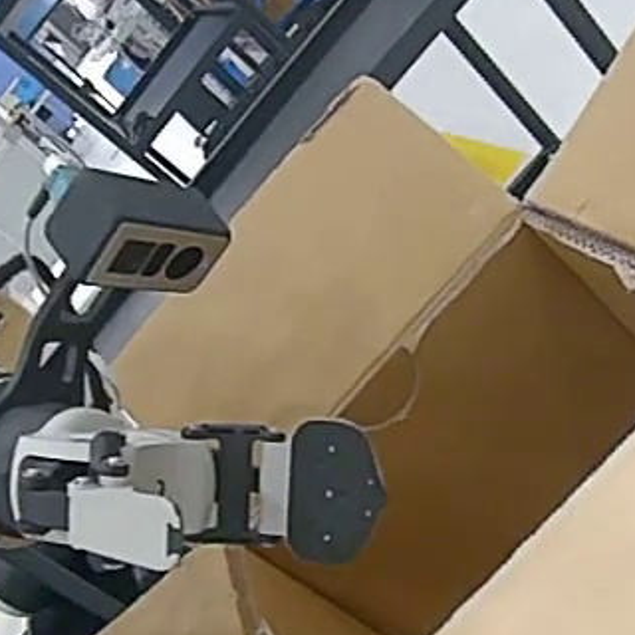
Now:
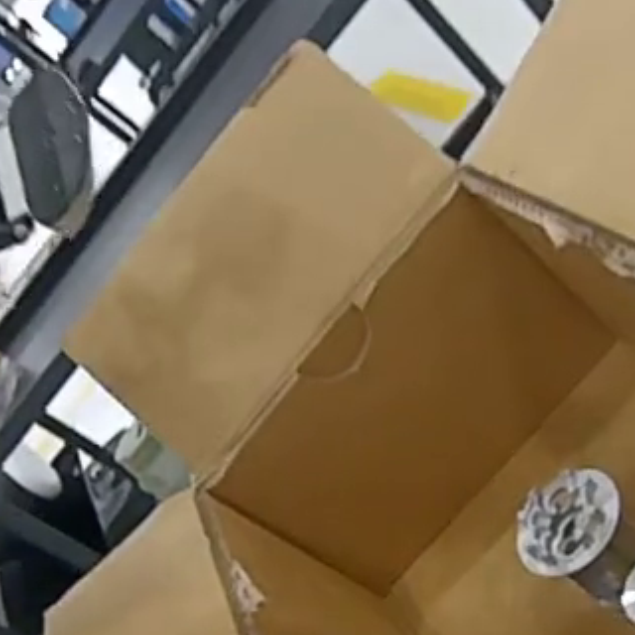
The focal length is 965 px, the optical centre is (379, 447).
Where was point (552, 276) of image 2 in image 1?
[619, 324]
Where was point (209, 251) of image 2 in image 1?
[252, 290]
